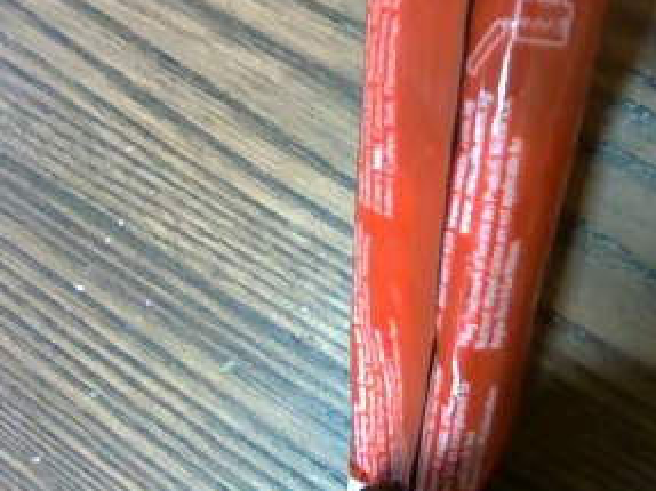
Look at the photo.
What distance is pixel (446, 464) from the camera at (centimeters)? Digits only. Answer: 8.2
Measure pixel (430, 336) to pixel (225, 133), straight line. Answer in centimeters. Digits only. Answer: 3.9
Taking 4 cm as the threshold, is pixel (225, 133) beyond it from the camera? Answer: Yes
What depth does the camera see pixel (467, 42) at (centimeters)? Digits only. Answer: 7.2
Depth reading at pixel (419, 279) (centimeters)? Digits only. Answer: 7.9
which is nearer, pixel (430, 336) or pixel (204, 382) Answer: pixel (430, 336)
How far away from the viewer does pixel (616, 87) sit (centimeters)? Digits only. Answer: 7.3
